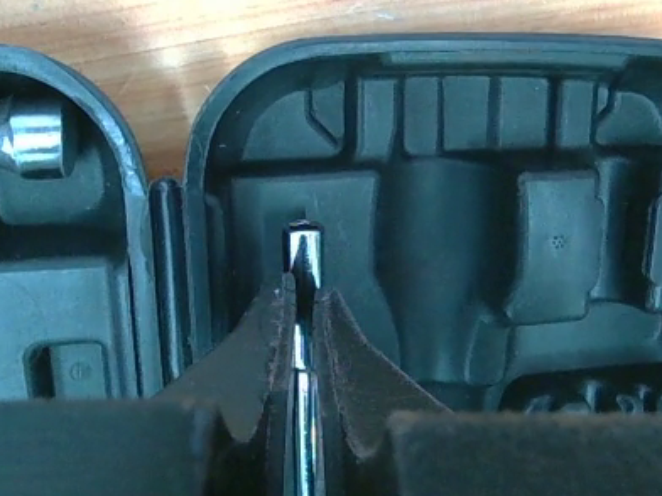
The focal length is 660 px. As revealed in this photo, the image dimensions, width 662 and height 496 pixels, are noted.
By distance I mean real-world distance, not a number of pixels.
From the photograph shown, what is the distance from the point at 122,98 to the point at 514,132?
9.5cm

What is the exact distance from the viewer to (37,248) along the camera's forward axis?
5.34 inches

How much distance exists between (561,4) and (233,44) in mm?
86

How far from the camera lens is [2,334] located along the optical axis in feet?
0.435

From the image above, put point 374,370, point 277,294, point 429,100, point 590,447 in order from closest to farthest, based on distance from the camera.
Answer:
point 590,447, point 374,370, point 277,294, point 429,100

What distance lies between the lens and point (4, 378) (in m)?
0.134

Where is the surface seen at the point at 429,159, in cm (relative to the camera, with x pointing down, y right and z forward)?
(-2.1, 2.3, 15.4)

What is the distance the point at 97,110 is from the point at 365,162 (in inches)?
2.35

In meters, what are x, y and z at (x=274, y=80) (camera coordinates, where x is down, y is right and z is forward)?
(-0.036, -0.012, 0.140)

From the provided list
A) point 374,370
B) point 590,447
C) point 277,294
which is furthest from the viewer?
point 277,294

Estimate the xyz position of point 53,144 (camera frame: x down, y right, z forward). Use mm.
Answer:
(-21, -56, 129)

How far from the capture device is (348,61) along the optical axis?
140 mm

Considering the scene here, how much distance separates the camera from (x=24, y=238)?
13.9 centimetres

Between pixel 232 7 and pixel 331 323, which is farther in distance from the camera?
pixel 232 7

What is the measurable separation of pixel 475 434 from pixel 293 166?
0.119 metres

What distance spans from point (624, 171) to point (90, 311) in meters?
0.129

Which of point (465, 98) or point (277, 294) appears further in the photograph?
point (465, 98)

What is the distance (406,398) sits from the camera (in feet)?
0.275

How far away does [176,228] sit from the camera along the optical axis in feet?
0.449

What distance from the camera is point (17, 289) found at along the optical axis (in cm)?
13.1

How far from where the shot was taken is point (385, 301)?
0.158 m

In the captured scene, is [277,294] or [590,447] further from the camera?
[277,294]

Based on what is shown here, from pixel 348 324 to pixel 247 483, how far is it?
2.69 inches
